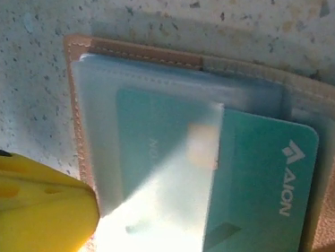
Q1. Distance, the teal credit card at column 260, row 209 to the spot at column 123, row 80 in centimetres? Reply in plain English.
A1. About 5.1 centimetres apart.

Q2. If I'm looking through this camera, how far away is the teal credit card at column 260, row 209 in centimetres? Reply in plain English.
A2. About 8.3 centimetres from the camera.

Q3. Let me know the depth of the spot at column 219, row 168. Report lengths in centimetres. Reply in plain English.
A3. The depth is 8.9 centimetres.

Q4. I want to know how far the spot at column 136, row 104 is from the spot at column 219, row 23. Report lengths in centimetres. Reply in plain English.
A4. Roughly 3.2 centimetres in a straight line.

